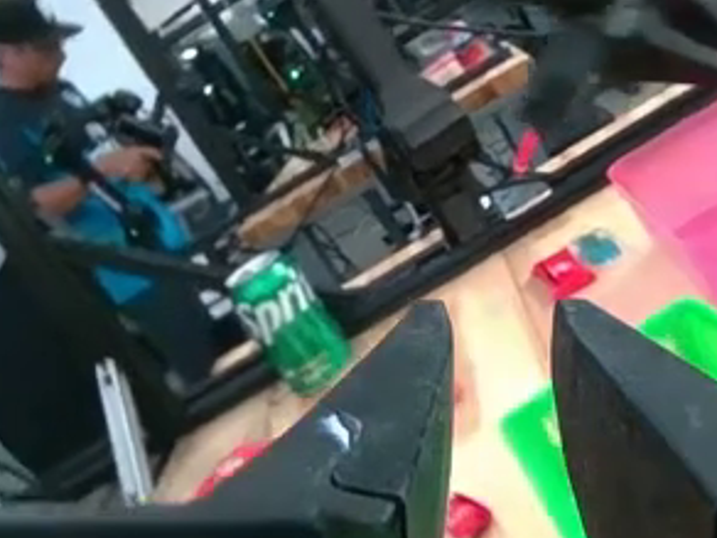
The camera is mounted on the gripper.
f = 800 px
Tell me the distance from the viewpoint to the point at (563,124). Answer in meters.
0.421
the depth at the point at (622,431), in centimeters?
7.8
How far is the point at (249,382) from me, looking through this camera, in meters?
0.828
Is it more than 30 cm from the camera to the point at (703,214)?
yes
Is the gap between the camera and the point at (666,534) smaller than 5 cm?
no
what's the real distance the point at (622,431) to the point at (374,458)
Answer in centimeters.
2.7
